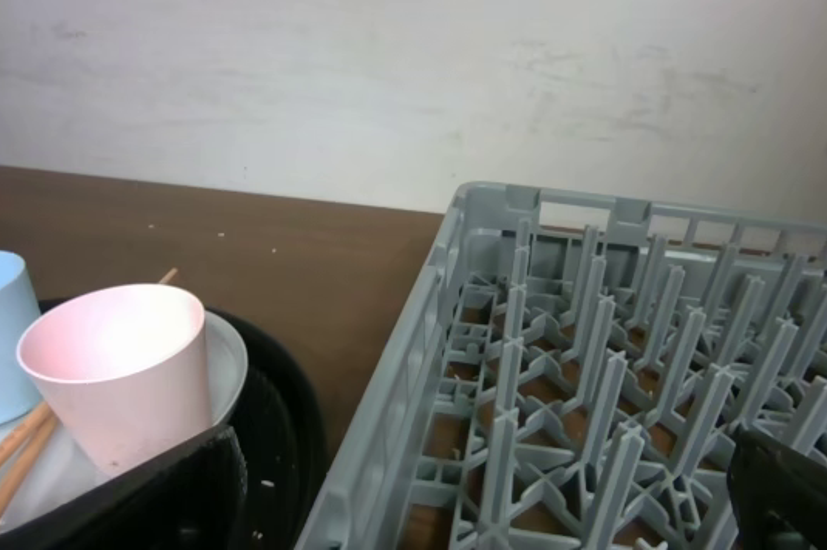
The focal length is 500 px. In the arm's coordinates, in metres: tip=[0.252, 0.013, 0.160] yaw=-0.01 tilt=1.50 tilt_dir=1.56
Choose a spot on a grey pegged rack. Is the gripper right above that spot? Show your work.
Grey pegged rack: at (639, 212)
Where the gripper would land: below the picture
Offset right in the picture ≈ 0.144 m
Offset up in the picture ≈ 0.346 m
Picture right, in the arm's axes = (cos(yaw), sin(yaw)) = (cos(-0.01), sin(-0.01)) = (1.000, -0.010)
Picture up, in the arm's axes = (-sin(yaw), cos(yaw)) = (0.010, 1.000)
Move = offset right × picture right + offset up × picture up = 0.144 × (1.000, -0.010) + 0.346 × (0.010, 1.000) = (0.147, 0.345) m
Goal = tip + move = (0.252, 0.013) + (0.147, 0.345) = (0.399, 0.358) m
Distance to move = √(0.147² + 0.345²) = 0.375 m
Lined up (within 0.02 m)? 0.375 ≥ 0.02, so no
